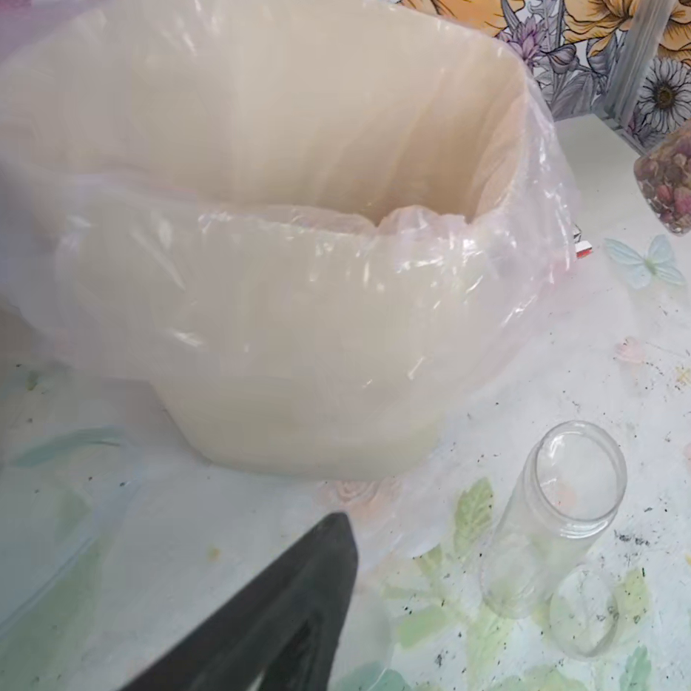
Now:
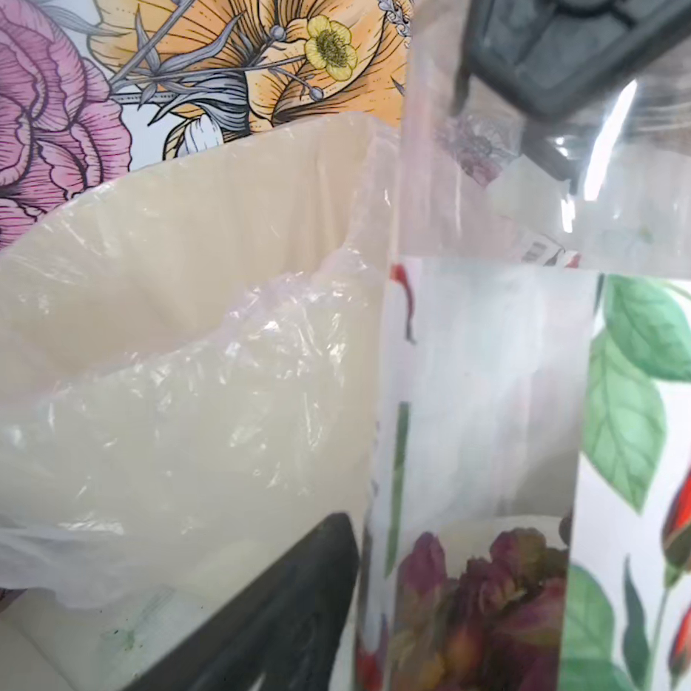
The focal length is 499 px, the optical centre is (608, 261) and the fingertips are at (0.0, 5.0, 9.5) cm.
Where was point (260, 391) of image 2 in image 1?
[396, 310]
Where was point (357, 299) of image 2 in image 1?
[494, 269]
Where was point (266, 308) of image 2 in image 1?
[434, 242]
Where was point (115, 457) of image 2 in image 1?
[236, 293]
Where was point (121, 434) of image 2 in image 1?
[255, 278]
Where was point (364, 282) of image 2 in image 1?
[502, 254]
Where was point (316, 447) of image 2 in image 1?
[410, 374]
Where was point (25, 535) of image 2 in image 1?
[112, 310]
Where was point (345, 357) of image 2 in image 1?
[466, 313]
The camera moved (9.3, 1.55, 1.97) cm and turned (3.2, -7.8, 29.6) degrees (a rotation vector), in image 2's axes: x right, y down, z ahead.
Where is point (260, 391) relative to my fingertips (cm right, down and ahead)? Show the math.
Match in image 1: (396, 310)
Lens distortion: small
Without the rotation = (396, 310) rotated by (-3.2, 7.8, -29.6) degrees = (524, 414)
Parallax in x = 524 - 260 = 264 px
Pixels from centre = 524 - 608 = -84 px
Depth = (focal length * move right - pixels from centre * move ahead) / parallax = (499 * 9.3 - (-84) * 1.97) / 264 = (4640.7 - (-165.48)) / 264 = 4806.18 / 264 = 18.2 cm
Right of the camera ~ -12.7 cm
Down from the camera ~ 4.5 cm
Offset = (right, down, depth) - fingertips = (-12.7, 4.5, 18.2) - (0.0, 5.0, 9.5) = (-12.7, -0.5, 8.7) cm
Would closing now pinch that exact spot? no
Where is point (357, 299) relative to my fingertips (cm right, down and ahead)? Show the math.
Match in image 1: (494, 269)
Lens distortion: small
Without the rotation = (494, 269) rotated by (-3.2, 7.8, -29.6) degrees = (586, 333)
Parallax in x = 586 - 357 = 229 px
Pixels from centre = 586 - 608 = -22 px
Depth = (focal length * move right - pixels from centre * move ahead) / parallax = (499 * 9.3 - (-22) * 1.97) / 229 = (4640.7 - (-43.34)) / 229 = 4684.04 / 229 = 20.5 cm
Right of the camera = (x - centre x) * depth / focal length = (357 - 608) * 20.5 / 499 = -10.3 cm
Down from the camera = (y - centre y) * depth / focal length = (299 - 261) * 20.5 / 499 = 1.6 cm
Offset = (right, down, depth) - fingertips = (-10.3, 1.6, 20.5) - (0.0, 5.0, 9.5) = (-10.3, -3.4, 11.0) cm
Would closing now pinch that exact spot? no
